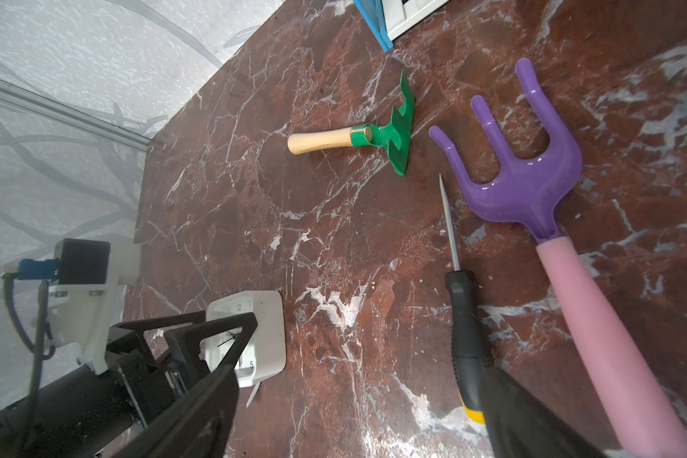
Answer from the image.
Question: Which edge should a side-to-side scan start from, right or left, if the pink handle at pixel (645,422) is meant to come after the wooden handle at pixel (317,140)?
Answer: left

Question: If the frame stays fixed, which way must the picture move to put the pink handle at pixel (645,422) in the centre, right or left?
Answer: left

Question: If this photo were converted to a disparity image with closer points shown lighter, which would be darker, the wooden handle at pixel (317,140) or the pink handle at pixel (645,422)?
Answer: the wooden handle

